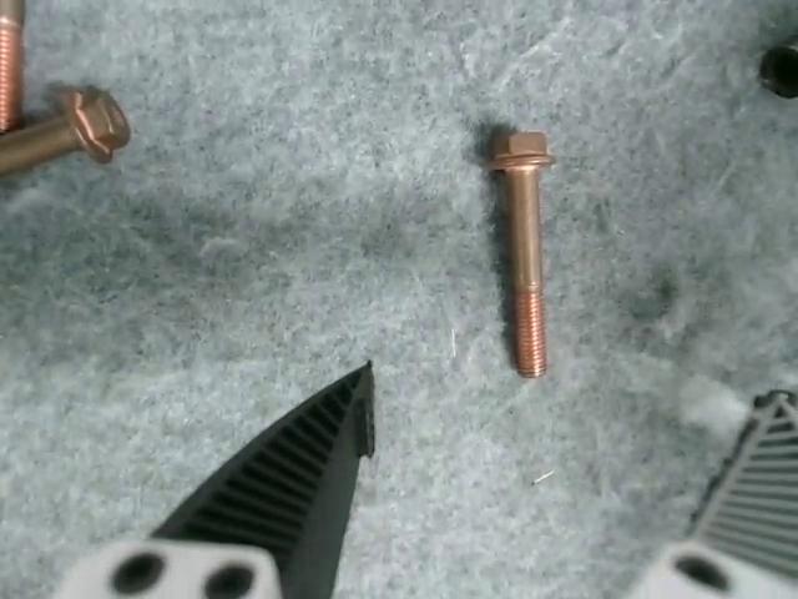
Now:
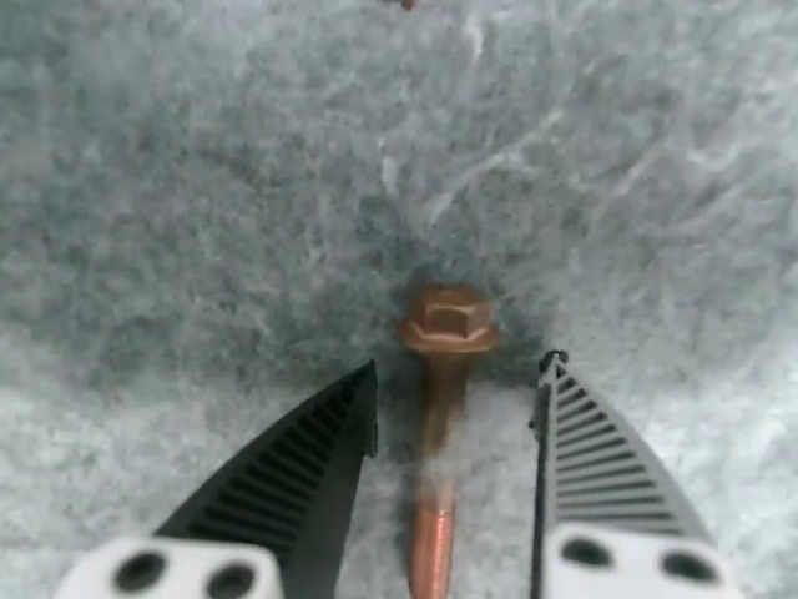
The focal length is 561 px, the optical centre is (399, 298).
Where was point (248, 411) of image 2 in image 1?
[390, 241]
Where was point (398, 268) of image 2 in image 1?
[480, 132]
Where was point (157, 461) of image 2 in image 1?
[331, 283]
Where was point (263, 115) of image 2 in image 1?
[386, 39]
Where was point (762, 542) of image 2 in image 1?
[768, 321]
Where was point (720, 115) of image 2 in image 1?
[667, 16]
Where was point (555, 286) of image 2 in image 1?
[584, 136]
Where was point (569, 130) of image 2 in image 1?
[575, 32]
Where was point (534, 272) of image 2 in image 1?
[568, 127]
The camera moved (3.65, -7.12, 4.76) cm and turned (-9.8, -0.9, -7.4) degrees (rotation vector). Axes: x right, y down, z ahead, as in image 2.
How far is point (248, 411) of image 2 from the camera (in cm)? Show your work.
Match in image 1: (390, 241)
Lens distortion: small
With the camera's turn undone = (390, 241) rotated by (9.8, 0.9, 7.4) degrees = (413, 141)
Disparity in y = 141 − 411 = -270 px
Pixels from centre = 141 − 298 = -157 px
Depth = (focal length × move down − pixels from centre × move ahead) ÷ disparity = (561 × (-7.12) − (-157) × 4.76) ÷ (-270) = (-3994.32 − (-747.32)) ÷ (-270) = -3247 ÷ (-270) = 12.0 cm
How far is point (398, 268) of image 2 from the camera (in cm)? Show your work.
Match in image 1: (480, 132)
Lens distortion: small
With the camera's turn undone = (480, 132) rotated by (9.8, 0.9, 7.4) degrees = (523, 34)
Disparity in y = 34 − 268 = -234 px
Pixels from centre = 34 − 298 = -264 px
Depth = (focal length × move down − pixels from centre × move ahead) ÷ disparity = (561 × (-7.12) − (-264) × 4.76) ÷ (-234) = (-3994.32 − (-1256.64)) ÷ (-234) = -2737.68 ÷ (-234) = 11.7 cm
